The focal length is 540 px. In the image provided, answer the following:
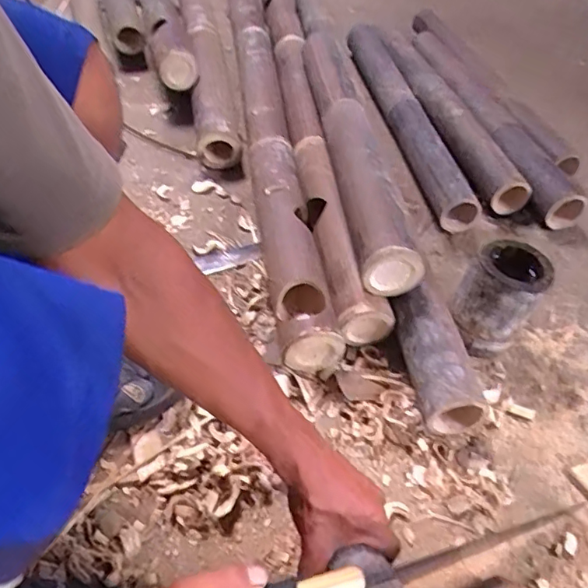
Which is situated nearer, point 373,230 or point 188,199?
point 373,230

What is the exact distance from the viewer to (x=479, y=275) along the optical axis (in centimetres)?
67.9

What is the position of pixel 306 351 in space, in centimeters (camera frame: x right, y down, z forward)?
(1.6, 7.1, 67.2)

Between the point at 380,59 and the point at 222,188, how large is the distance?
0.58m

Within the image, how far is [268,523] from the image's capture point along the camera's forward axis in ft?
1.89

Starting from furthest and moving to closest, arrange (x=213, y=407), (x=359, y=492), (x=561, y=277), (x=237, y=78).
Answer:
(x=237, y=78)
(x=561, y=277)
(x=359, y=492)
(x=213, y=407)

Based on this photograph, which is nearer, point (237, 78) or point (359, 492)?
point (359, 492)

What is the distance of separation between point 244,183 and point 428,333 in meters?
0.47

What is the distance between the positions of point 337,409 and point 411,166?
58.6cm

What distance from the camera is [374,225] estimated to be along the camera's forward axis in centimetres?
77.1

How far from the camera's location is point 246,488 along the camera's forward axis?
0.59 m

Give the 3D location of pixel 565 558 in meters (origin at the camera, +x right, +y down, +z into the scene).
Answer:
(0.288, 0.280, 0.573)

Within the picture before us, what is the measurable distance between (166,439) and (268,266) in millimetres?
324

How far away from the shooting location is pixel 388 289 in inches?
28.04

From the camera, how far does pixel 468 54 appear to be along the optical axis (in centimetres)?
140.3

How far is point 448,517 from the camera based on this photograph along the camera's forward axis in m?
0.59

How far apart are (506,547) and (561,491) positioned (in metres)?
0.10

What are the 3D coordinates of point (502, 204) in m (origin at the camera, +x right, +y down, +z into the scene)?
(0.370, -0.159, 0.956)

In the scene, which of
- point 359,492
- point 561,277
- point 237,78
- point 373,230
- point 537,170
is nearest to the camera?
point 359,492

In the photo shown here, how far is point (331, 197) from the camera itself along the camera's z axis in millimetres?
850

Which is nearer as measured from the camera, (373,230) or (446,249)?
(373,230)

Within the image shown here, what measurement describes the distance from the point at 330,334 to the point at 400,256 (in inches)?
5.28

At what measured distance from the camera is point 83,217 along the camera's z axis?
32.2 centimetres
